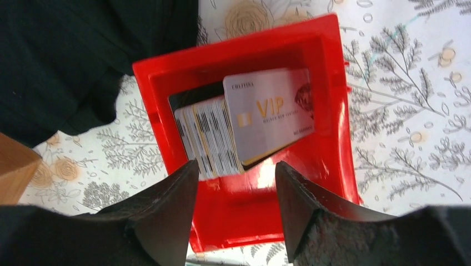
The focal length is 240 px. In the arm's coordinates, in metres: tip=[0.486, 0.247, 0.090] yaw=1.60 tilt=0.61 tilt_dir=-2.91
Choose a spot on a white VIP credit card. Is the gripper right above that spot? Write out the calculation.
White VIP credit card: at (269, 99)
Going straight down, the gripper lands at: (239, 158)
Offset right in the picture: about 0.018 m
Offset up in the picture: about 0.036 m
Picture right, in the arm's axes = (cos(yaw), sin(yaw)) = (cos(1.60), sin(1.60)) = (-0.029, 1.000)
Picture up, in the arm's axes = (-sin(yaw), cos(yaw)) = (-1.000, -0.029)
Move = offset right * picture right + offset up * picture up = 0.018 * (-0.029, 1.000) + 0.036 * (-1.000, -0.029) = (-0.037, 0.017) m
Target = tip + move = (0.486, 0.247) + (-0.037, 0.017) = (0.449, 0.264) m
Distance to move = sqrt((-0.037)^2 + 0.017^2) = 0.041 m
Lined up (within 0.02 m)? 0.041 >= 0.02, so no
